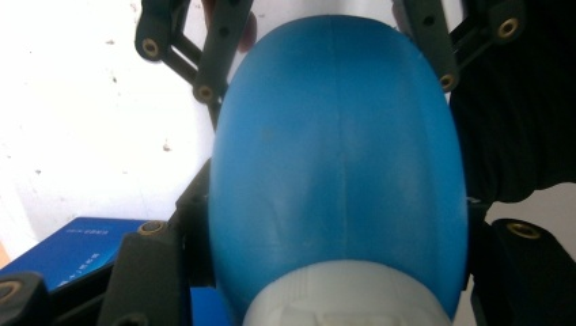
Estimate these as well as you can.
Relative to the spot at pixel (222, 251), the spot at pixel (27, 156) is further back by twenty-four centimetres.
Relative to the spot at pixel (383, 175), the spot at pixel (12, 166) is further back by twenty-five centimetres.
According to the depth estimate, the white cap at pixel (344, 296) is five centimetres from the camera.
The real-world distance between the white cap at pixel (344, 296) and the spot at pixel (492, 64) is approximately forty centimetres.
